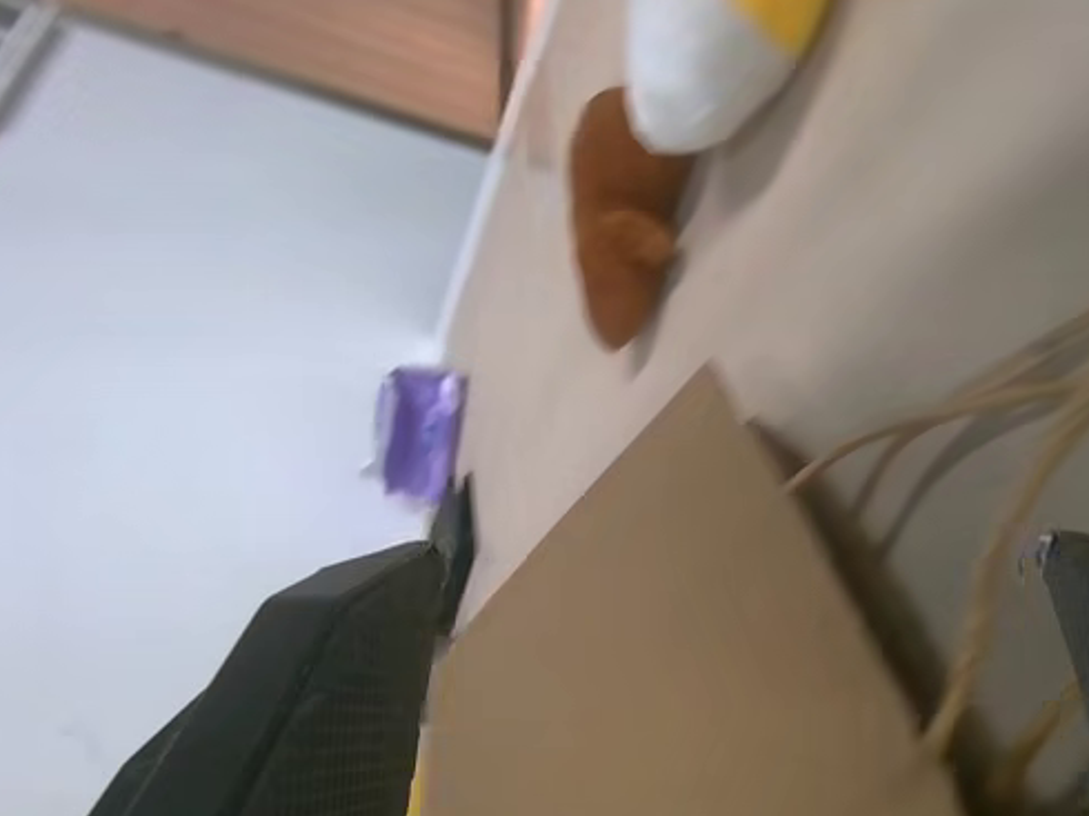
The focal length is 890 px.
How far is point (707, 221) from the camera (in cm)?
32.9
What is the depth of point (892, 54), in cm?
23.1
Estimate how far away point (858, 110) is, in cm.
24.2
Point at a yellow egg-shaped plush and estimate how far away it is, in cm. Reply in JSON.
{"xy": [710, 54], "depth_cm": 27.0}
